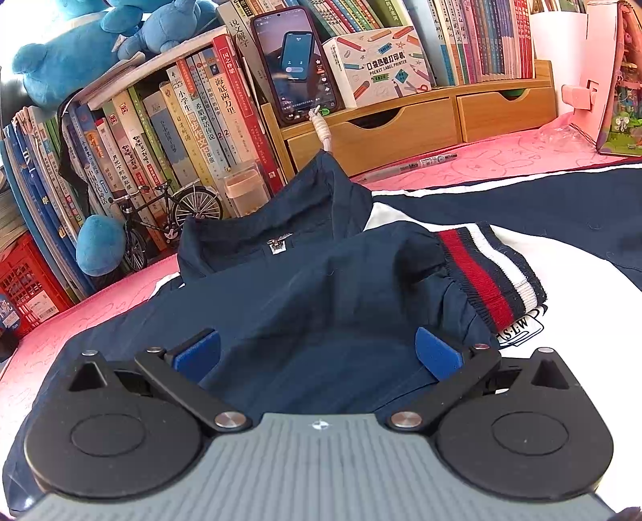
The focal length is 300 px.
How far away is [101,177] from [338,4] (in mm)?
408

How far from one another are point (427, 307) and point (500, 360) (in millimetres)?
71

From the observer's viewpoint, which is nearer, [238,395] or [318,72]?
[238,395]

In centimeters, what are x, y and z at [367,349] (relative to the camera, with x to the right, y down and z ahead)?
(2.5, 4.7, 15.2)

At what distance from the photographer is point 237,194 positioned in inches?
13.53

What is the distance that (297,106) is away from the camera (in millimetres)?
346

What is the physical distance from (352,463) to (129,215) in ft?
1.308

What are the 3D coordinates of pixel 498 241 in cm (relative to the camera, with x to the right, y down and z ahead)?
(11.9, -1.2, 17.5)

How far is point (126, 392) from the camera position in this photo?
0.060m

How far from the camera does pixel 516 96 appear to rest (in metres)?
0.354

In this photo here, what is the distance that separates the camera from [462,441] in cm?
4.8

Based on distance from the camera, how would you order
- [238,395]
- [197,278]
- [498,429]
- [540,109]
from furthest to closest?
[540,109] > [197,278] > [238,395] > [498,429]

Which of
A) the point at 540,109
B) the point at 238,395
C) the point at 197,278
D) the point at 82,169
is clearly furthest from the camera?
the point at 540,109

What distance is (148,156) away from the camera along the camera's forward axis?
328 mm

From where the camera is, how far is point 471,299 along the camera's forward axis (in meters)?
0.141

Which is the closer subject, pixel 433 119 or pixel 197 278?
pixel 197 278

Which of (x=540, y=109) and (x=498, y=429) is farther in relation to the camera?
(x=540, y=109)

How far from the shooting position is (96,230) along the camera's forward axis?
291mm

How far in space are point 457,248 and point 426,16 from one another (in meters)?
0.374

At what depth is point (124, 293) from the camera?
0.313 m

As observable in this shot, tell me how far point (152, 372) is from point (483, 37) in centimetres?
56.8

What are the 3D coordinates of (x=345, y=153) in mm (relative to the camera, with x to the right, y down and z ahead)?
(31, -130, 350)

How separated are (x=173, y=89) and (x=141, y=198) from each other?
0.151 meters
